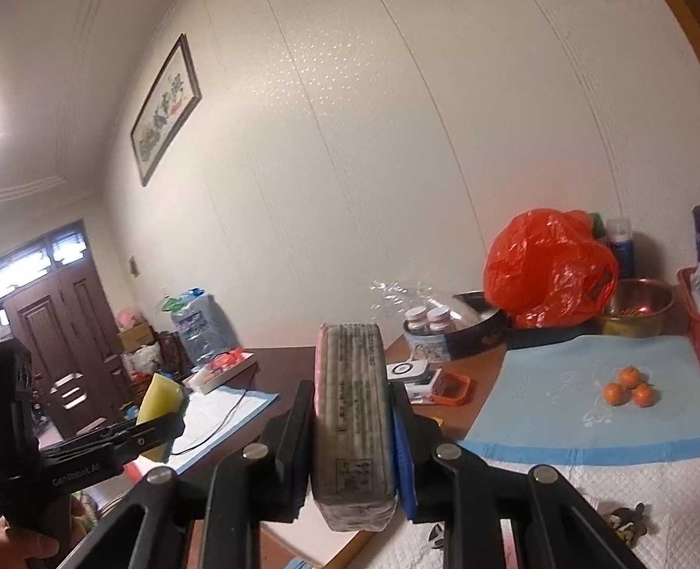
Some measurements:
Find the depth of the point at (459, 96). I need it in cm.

71.3 centimetres

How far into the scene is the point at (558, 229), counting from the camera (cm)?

50.5 centimetres

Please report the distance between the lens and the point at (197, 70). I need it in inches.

49.9 inches

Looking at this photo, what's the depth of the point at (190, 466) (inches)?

27.2 inches

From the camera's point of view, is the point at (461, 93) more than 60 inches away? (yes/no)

no

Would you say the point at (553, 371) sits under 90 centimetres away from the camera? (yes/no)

yes

